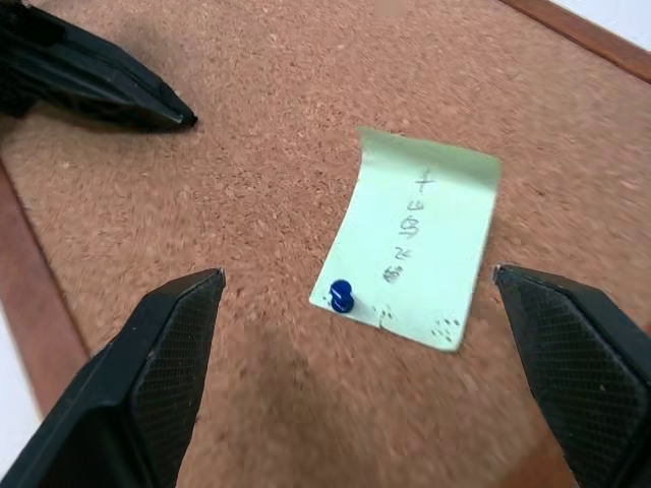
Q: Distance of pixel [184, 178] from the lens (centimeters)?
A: Approximately 16.5 centimeters.
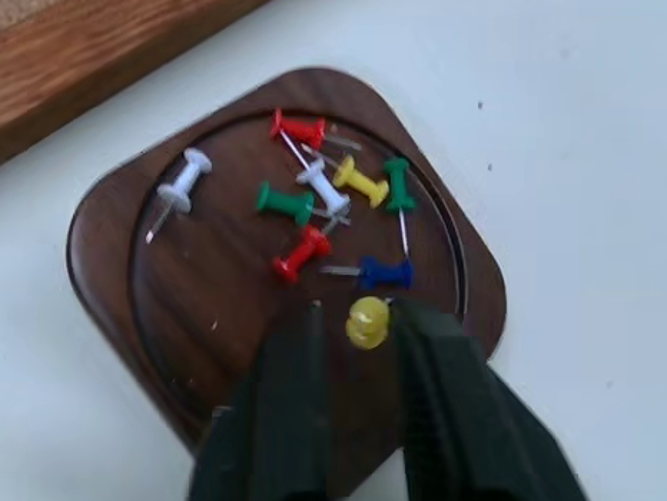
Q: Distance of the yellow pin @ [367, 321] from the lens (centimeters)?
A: Approximately 11.0 centimeters.
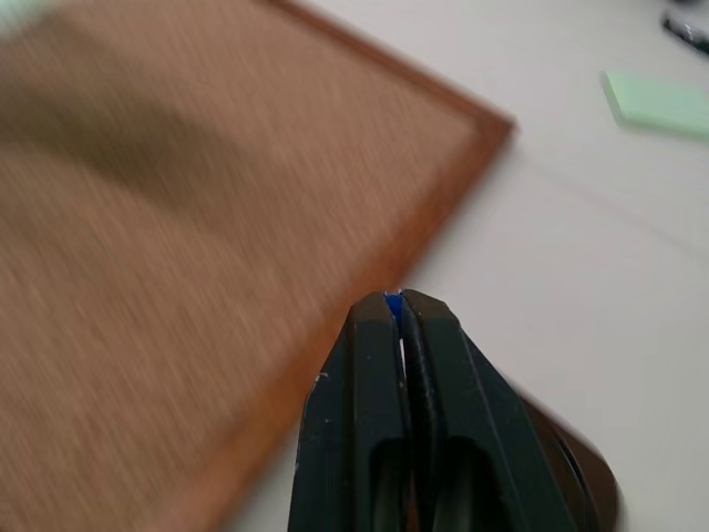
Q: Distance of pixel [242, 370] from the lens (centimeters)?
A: Approximately 15.0 centimeters.
